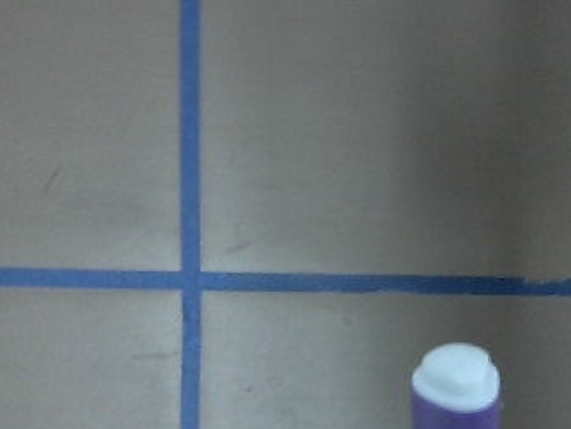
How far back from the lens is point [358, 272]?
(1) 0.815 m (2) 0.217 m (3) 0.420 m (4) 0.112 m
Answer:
(3)
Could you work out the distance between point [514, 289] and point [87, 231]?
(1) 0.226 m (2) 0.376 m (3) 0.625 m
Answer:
(1)
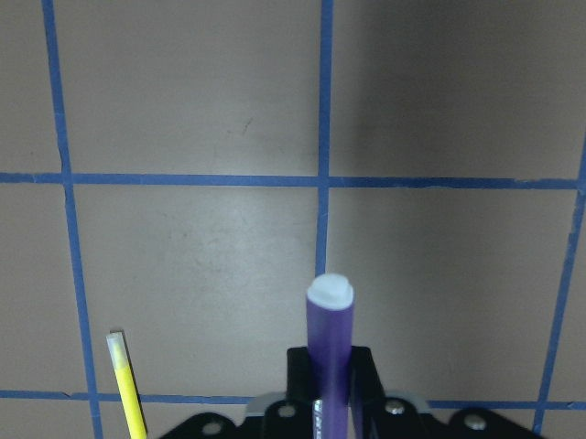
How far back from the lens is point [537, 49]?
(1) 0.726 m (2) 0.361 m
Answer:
(2)
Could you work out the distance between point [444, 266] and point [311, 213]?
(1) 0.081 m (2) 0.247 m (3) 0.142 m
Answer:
(3)
